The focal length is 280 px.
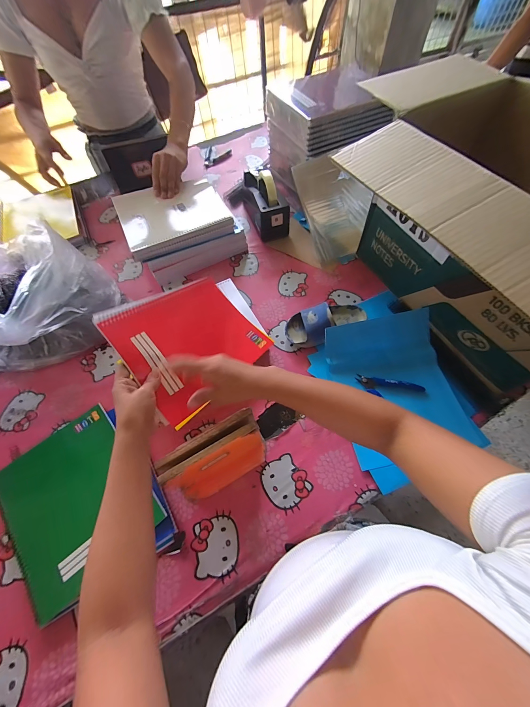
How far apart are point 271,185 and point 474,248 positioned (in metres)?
0.521

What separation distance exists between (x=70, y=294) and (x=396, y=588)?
2.174 ft

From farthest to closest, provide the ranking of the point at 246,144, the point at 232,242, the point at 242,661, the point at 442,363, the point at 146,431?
the point at 246,144, the point at 232,242, the point at 442,363, the point at 146,431, the point at 242,661

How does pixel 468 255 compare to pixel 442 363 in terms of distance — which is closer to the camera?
pixel 468 255

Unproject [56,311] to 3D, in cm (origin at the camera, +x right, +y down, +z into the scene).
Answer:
(-40.1, -8.2, 53.3)

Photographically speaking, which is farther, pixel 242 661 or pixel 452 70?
pixel 452 70

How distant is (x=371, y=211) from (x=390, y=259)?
0.112 metres

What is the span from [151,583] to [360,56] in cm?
224.0

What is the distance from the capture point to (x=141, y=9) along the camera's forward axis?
73.0 cm

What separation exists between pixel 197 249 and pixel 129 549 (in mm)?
614

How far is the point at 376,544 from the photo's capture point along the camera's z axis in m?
0.232

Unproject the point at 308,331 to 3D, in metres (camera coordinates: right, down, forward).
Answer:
(0.089, -0.046, 0.572)

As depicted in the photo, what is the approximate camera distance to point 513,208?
34.9 centimetres

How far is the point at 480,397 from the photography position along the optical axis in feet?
1.712

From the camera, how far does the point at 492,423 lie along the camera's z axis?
133.6 cm

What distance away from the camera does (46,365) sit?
1.916 feet

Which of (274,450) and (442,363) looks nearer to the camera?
(274,450)

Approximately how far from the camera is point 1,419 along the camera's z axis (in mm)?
543

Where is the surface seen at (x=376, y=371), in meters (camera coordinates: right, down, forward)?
(0.220, 0.035, 0.548)

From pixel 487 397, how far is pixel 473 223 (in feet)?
1.119

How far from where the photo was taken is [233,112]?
1.519m

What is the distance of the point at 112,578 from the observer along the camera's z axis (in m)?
0.293

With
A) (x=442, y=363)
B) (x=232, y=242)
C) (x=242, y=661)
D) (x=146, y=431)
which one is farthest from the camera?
(x=232, y=242)
